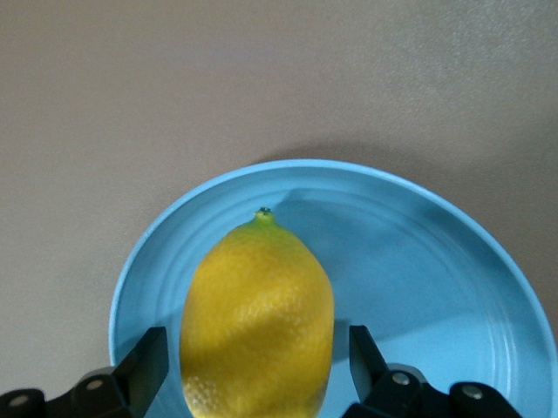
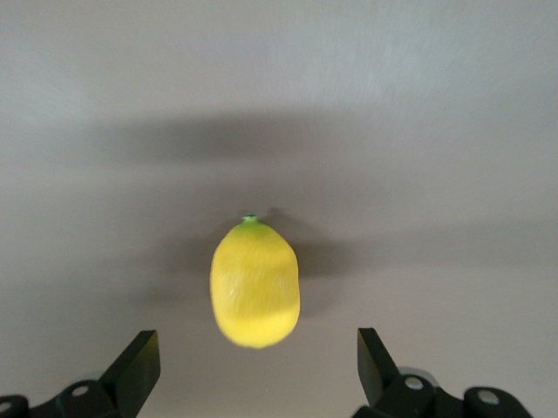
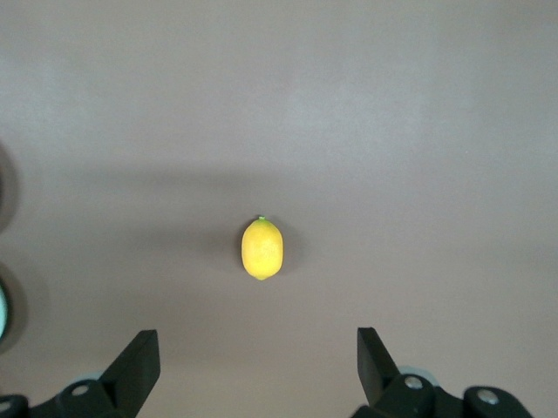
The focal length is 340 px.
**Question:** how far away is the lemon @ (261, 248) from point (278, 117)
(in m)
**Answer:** 0.193 m

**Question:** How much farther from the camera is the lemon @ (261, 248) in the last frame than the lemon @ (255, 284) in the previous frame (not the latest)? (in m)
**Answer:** 0.257 m

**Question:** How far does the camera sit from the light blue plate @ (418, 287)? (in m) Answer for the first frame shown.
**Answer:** 0.149 m

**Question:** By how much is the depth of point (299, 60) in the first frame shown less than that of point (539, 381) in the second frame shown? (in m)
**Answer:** 0.136 m

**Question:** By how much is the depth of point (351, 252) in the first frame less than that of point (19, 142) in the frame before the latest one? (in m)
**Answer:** 0.098 m

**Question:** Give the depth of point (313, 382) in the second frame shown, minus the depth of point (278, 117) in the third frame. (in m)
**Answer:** -0.189 m

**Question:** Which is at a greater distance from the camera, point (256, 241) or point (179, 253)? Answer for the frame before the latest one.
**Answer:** Point (179, 253)

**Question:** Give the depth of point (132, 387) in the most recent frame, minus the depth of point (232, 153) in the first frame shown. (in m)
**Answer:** -0.043 m

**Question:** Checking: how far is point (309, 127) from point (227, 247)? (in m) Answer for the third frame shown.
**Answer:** 0.222 m

